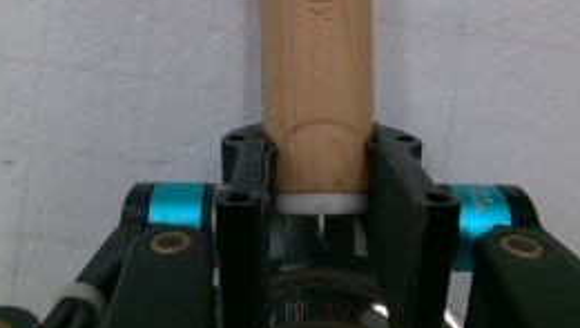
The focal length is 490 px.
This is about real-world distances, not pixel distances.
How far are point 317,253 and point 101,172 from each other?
0.178 ft

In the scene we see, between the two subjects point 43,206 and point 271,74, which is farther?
point 43,206

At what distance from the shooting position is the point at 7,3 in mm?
106

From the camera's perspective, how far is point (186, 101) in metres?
0.109

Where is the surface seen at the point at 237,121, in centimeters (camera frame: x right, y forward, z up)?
(-1.2, 11.0, 1.0)

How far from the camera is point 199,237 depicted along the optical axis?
6.9 cm

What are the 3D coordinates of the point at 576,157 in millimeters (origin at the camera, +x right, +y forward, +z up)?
(67, 116, 2)

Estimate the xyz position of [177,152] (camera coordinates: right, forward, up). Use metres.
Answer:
(-0.026, 0.110, 0.003)

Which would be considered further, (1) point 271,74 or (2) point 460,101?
(2) point 460,101

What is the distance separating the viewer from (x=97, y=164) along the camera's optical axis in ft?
0.356

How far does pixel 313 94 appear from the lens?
8.1 centimetres

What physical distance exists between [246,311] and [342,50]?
0.147 ft

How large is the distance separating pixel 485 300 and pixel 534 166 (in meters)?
0.060

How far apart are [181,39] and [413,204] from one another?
0.067m

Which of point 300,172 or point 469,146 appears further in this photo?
point 469,146

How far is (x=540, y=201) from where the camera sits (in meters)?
0.116

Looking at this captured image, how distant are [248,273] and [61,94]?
0.217 ft

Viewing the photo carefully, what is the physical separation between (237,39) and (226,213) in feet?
0.178

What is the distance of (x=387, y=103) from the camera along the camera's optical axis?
0.369ft

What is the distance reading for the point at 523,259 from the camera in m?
0.066

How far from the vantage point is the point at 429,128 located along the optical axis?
4.47 inches
